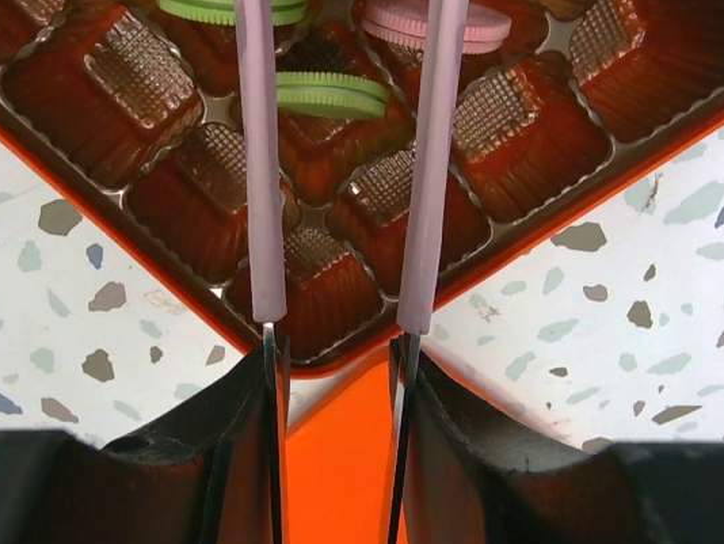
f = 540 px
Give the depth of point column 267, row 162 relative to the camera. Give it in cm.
Roughly 10.0 cm from the viewpoint.
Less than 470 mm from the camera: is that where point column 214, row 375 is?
yes
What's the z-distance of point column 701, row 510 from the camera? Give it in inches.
Around 1.2 in.
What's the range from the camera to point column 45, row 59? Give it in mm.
Its depth is about 151 mm.
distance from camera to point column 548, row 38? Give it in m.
0.144 m, roughly.
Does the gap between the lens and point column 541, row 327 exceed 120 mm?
yes
